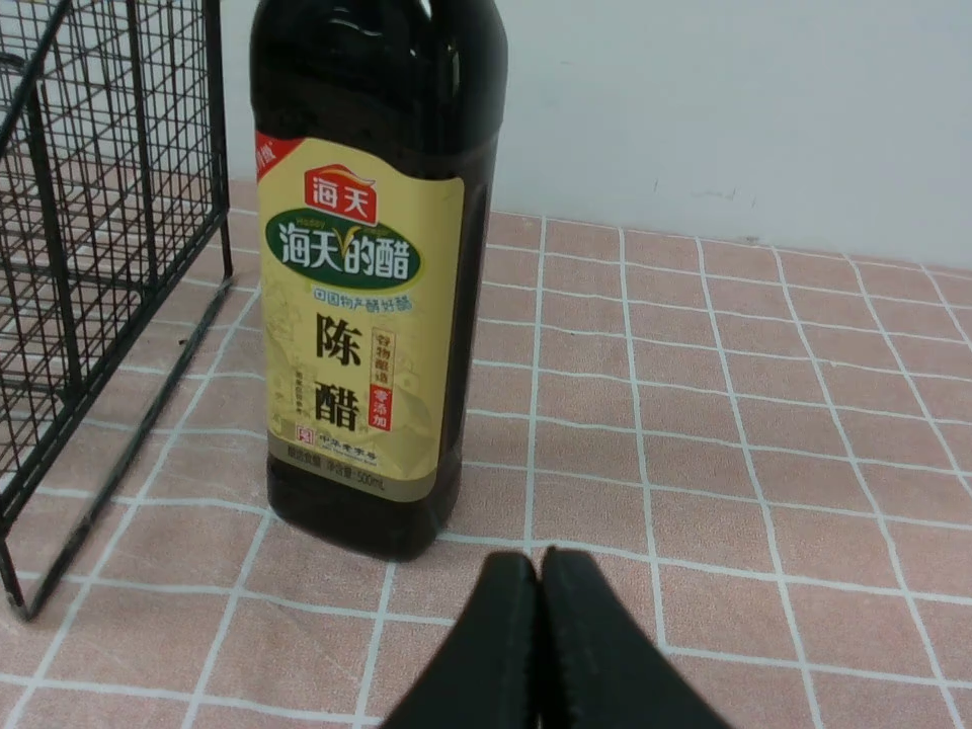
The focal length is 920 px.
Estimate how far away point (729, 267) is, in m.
0.575
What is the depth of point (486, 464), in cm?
39.5
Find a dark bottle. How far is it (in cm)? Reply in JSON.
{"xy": [380, 72], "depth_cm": 22.3}
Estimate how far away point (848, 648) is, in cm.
33.5
